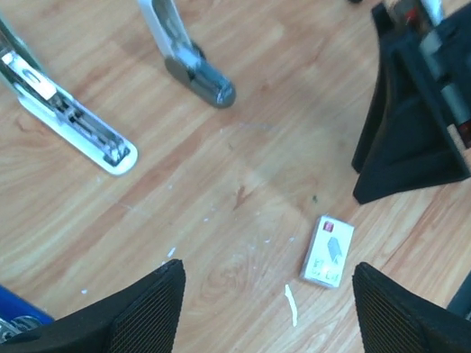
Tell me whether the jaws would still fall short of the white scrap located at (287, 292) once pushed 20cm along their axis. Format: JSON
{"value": false}
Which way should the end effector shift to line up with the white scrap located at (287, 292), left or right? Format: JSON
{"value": "right"}
